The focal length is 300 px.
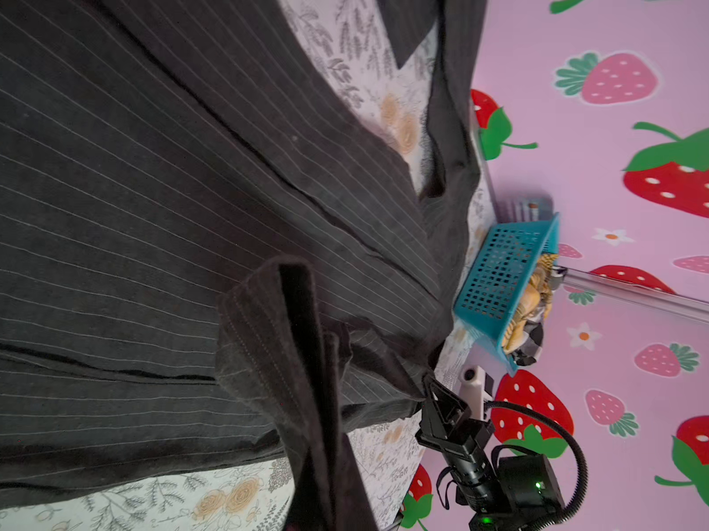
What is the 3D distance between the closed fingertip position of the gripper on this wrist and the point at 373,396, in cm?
31.9

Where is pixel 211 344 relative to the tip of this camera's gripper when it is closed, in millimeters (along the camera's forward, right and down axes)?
(132, -105, 4)

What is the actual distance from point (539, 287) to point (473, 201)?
207 millimetres

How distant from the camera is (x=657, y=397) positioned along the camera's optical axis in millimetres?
659

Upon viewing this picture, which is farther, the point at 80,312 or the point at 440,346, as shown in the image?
the point at 440,346

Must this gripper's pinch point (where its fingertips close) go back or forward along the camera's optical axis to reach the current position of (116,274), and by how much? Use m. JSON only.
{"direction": "forward", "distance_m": 0.073}

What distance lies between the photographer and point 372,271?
1.175 feet

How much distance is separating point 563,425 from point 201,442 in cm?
79.5

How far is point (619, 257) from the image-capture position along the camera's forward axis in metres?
0.661

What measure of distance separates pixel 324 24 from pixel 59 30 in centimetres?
16.8

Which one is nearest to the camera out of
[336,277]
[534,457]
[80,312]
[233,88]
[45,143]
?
[45,143]

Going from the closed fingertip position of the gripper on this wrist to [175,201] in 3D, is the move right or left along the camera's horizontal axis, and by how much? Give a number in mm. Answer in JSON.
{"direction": "left", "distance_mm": 104}

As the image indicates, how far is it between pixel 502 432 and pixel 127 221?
0.877 m

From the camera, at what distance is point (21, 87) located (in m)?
0.116

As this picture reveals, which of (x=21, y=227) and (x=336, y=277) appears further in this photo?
(x=336, y=277)

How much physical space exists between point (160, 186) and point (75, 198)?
0.135ft

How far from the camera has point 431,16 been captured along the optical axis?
1.016 ft

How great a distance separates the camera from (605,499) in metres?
0.632

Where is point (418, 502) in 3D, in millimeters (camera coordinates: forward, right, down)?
(784, 170, 596)

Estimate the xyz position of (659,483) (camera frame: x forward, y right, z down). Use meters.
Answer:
(0.610, 0.590, 0.397)

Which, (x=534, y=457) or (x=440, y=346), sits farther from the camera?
(x=440, y=346)

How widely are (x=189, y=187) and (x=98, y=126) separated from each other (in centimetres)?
5.1

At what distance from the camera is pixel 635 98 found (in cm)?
37.7

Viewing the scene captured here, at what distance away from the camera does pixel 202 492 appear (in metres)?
0.259

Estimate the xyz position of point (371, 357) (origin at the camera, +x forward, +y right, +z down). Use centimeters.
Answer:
(38.3, 1.9, 11.3)

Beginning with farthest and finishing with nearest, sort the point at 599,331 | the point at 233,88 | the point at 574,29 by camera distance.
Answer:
the point at 599,331 > the point at 574,29 > the point at 233,88

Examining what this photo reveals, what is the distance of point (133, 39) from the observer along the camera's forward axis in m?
0.146
